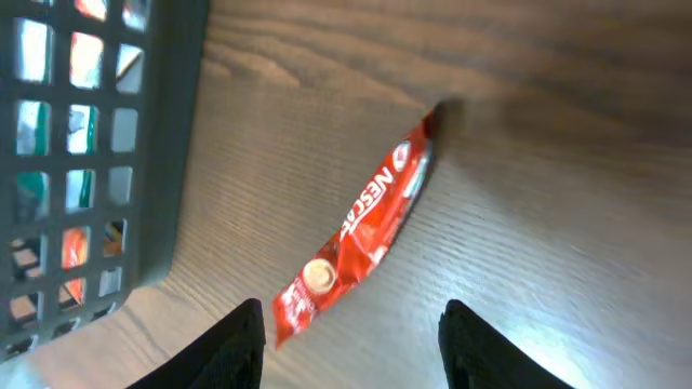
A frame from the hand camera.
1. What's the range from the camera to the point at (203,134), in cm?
25.2 cm.
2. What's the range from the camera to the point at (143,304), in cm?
32.0 cm.
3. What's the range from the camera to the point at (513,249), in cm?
15.0 cm.
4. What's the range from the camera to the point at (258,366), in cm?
9.5 cm.
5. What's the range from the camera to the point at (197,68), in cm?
23.9 cm.
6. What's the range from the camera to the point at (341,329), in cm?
20.4 cm.
